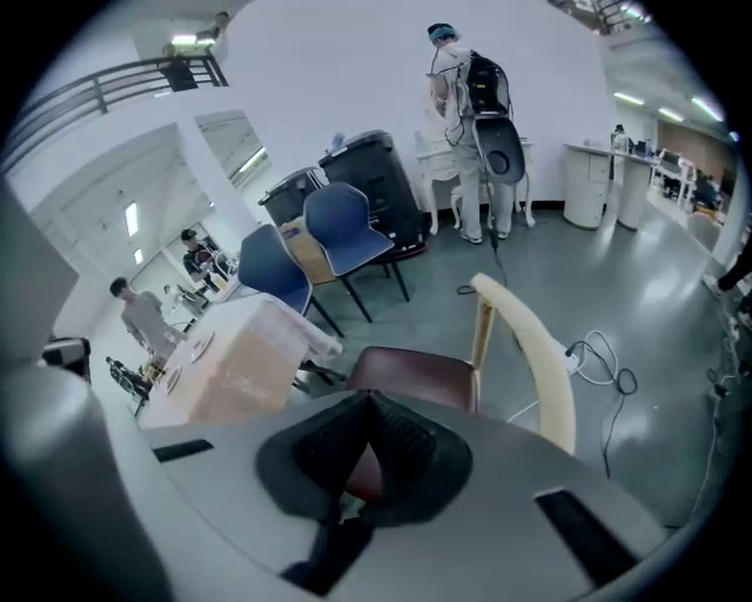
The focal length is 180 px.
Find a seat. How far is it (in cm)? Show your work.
Pixel: (335, 209)
Edges: (330, 264), (382, 234)
Span in the image = √((382 - 330)² + (264 - 234)²) = 60 px
Real span ≈ 39.3 cm
Distance from the camera = focal length × real span / span in the image = 180 × 39.3 / 60 = 117.9 cm
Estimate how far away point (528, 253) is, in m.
1.074
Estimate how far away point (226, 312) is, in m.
0.634
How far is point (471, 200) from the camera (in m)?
1.149
